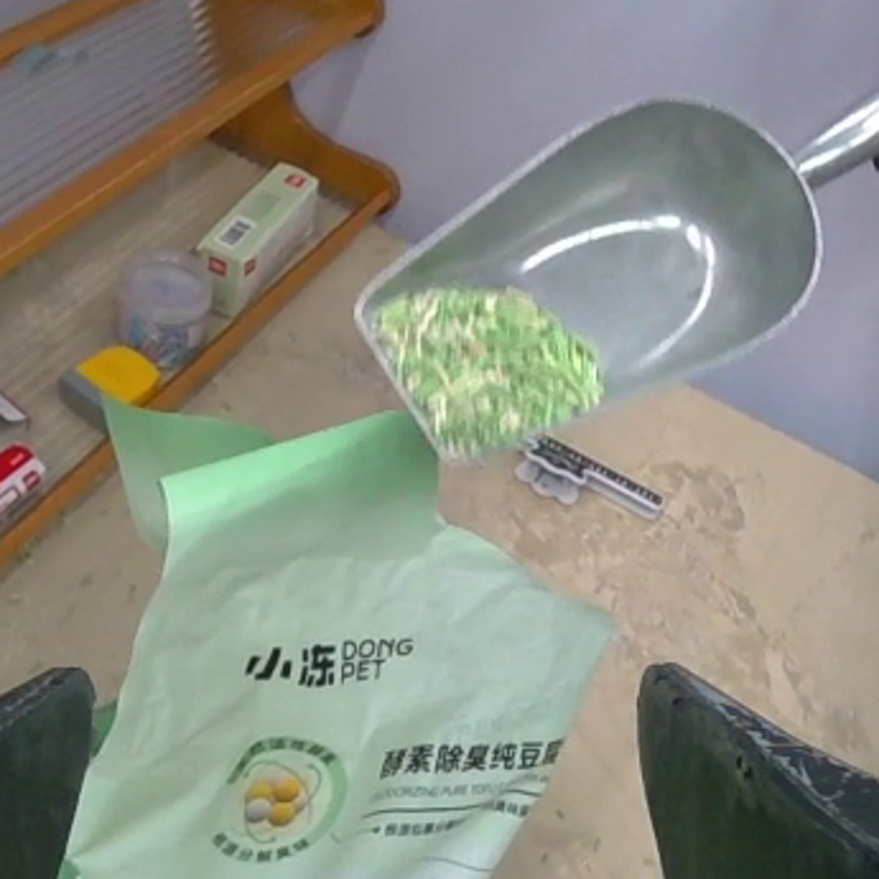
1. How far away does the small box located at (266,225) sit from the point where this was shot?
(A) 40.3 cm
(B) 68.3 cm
(B) 68.3 cm
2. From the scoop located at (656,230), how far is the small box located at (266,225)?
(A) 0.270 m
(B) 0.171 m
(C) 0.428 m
(C) 0.428 m
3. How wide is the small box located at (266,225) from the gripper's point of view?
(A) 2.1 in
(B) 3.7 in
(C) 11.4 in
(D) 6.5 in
(A) 2.1 in
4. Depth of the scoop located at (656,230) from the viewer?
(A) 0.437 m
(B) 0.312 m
(B) 0.312 m
